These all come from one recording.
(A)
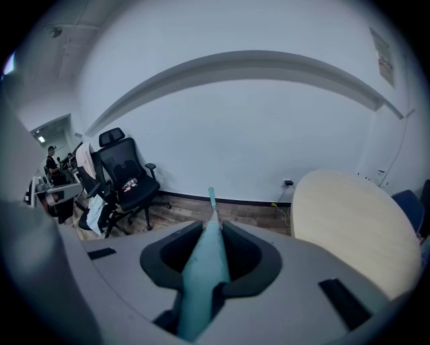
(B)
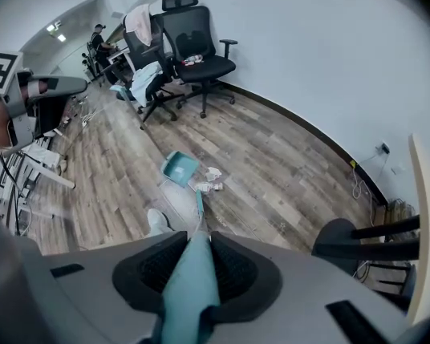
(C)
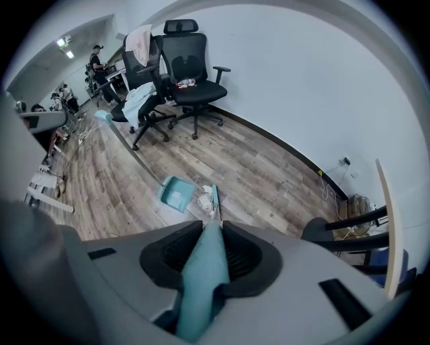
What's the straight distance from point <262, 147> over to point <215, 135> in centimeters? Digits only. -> 56.8
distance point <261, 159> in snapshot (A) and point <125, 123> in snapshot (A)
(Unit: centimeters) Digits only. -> 175.4
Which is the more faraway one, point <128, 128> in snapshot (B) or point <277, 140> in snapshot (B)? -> point <128, 128> in snapshot (B)
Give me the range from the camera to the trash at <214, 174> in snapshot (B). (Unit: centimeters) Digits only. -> 92.8
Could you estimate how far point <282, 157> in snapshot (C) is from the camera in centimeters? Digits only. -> 104.5
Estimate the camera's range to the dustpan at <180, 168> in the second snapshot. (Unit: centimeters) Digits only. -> 96.0
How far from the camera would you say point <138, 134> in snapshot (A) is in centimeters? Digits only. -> 108.2
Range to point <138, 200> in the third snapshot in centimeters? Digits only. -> 74.7
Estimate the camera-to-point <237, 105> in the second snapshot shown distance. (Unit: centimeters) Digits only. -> 127.6
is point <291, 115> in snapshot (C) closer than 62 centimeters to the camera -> no
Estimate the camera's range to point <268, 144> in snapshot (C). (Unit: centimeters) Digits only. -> 113.8
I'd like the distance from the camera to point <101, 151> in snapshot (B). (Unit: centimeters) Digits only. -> 116.3
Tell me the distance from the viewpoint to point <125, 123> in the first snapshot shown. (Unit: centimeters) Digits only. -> 103.5
